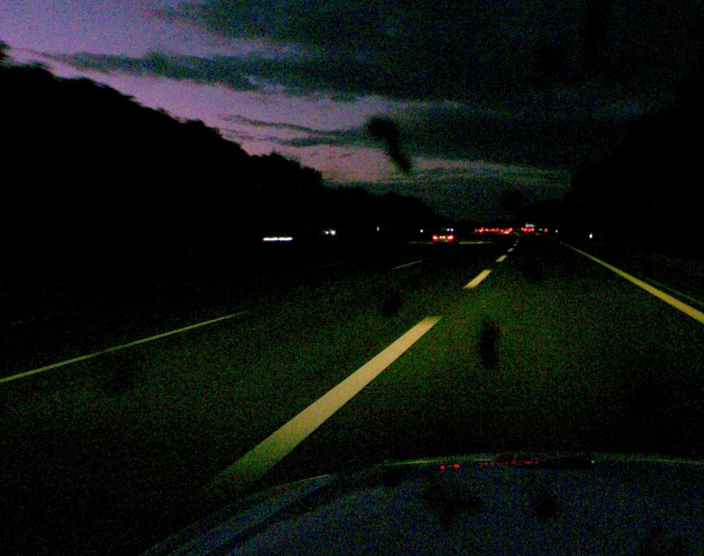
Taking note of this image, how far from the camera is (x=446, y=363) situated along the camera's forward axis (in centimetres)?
690

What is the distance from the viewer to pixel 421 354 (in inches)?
298

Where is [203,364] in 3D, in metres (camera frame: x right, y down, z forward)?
(-1.61, 0.97, 7.92)

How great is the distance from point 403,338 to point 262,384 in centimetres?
261

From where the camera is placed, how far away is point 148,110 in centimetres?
7232

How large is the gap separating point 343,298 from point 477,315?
177 inches

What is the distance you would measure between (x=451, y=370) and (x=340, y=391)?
4.07ft

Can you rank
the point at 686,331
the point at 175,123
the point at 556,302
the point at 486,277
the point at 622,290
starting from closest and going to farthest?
1. the point at 686,331
2. the point at 556,302
3. the point at 622,290
4. the point at 486,277
5. the point at 175,123

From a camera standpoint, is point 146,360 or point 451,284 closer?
point 146,360

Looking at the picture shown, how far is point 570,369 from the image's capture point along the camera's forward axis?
242 inches

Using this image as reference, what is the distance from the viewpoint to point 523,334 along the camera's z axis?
8488 mm

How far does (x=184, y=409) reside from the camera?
6.01m

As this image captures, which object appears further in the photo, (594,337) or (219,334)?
(219,334)

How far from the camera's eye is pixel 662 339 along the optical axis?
7329 millimetres

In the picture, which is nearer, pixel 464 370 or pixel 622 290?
pixel 464 370

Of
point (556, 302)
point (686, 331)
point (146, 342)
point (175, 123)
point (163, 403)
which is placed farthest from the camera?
point (175, 123)

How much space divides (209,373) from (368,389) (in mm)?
2178

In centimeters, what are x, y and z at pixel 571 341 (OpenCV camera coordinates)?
(288, 88, 773)

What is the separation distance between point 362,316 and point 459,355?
406 cm

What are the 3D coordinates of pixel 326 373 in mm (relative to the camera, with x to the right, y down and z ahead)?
(-220, 1015, 6943)

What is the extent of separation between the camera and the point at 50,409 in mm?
6490

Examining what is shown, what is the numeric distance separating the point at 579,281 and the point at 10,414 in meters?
13.3

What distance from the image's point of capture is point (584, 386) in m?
5.48
